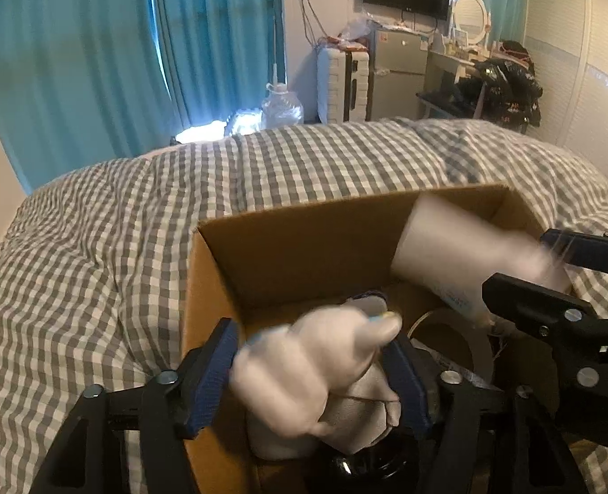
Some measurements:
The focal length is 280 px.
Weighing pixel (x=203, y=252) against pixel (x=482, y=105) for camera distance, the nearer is pixel (x=203, y=252).
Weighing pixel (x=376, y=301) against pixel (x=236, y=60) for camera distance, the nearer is pixel (x=376, y=301).
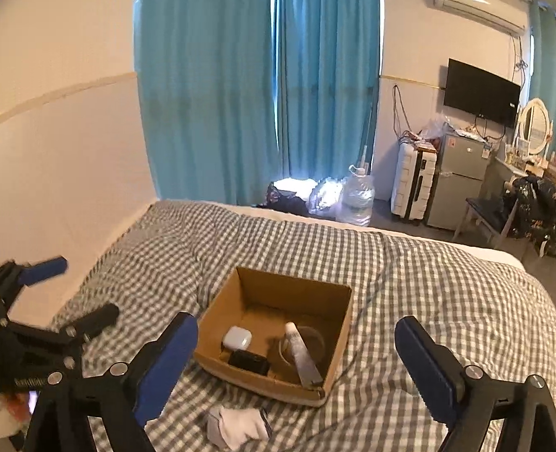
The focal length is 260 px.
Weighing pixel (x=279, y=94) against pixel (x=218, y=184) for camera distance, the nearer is pixel (x=218, y=184).
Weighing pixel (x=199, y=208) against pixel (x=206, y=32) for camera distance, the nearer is pixel (x=199, y=208).
